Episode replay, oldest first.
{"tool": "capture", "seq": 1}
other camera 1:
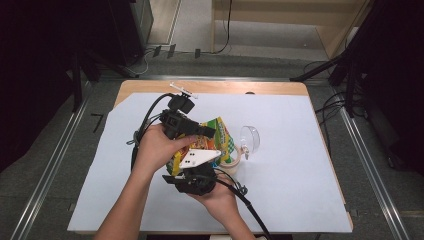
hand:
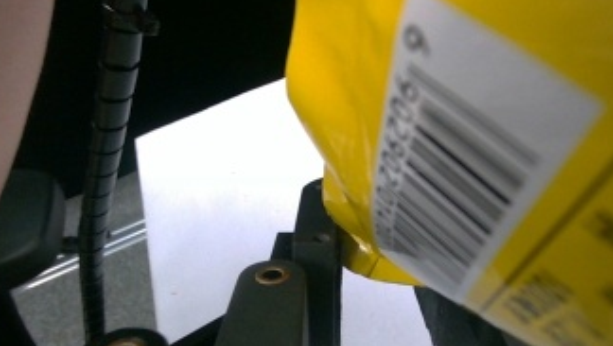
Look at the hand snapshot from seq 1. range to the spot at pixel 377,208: 81 millimetres.
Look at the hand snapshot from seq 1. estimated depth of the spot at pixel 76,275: 1226 millimetres.
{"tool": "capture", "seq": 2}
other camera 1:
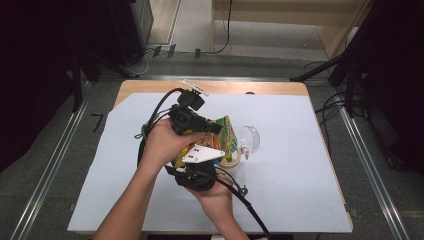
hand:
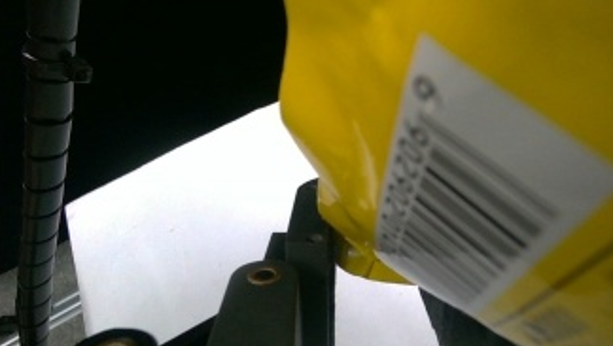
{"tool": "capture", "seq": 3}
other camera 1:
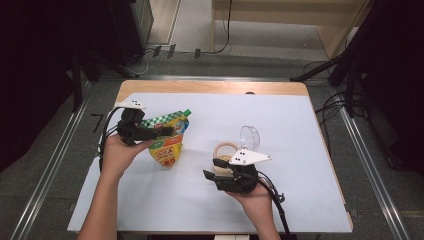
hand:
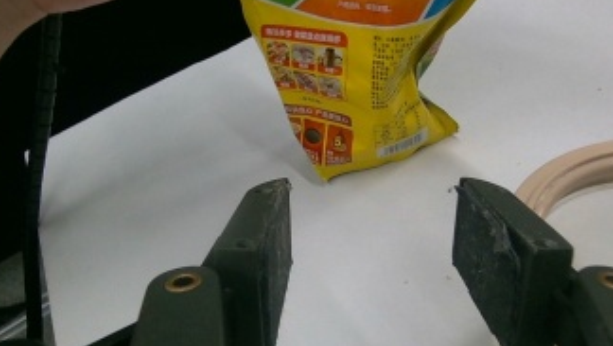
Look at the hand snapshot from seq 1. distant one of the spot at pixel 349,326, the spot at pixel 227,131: The spot at pixel 227,131.
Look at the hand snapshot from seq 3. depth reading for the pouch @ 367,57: 201 millimetres.
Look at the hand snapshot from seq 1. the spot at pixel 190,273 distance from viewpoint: 258 millimetres.
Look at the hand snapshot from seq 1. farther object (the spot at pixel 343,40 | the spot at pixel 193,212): The spot at pixel 193,212.
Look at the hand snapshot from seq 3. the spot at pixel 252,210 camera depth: 89 millimetres.
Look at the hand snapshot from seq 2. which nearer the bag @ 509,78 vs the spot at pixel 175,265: The bag @ 509,78.
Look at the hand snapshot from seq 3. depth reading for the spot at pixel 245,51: 442 millimetres.
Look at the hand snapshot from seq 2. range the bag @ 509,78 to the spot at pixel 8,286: 1541 millimetres.
